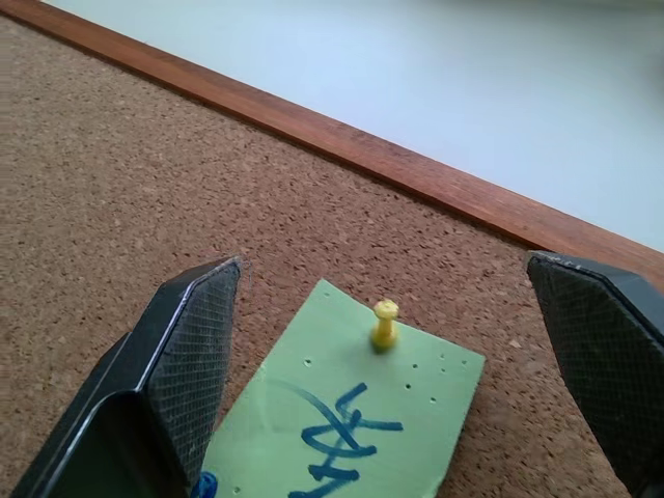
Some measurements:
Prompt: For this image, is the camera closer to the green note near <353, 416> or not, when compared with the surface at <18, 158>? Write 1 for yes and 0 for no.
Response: 1

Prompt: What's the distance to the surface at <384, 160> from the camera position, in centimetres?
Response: About 15.0 cm.

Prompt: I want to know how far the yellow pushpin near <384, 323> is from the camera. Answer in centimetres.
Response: About 10.8 cm.

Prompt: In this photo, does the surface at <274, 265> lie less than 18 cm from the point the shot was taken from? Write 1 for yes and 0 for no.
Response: 1

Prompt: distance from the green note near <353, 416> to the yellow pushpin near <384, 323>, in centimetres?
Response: About 2.5 cm.

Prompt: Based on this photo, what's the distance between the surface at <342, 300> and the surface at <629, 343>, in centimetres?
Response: About 7.0 cm.

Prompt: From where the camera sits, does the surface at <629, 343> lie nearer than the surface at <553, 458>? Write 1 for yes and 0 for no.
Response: 1

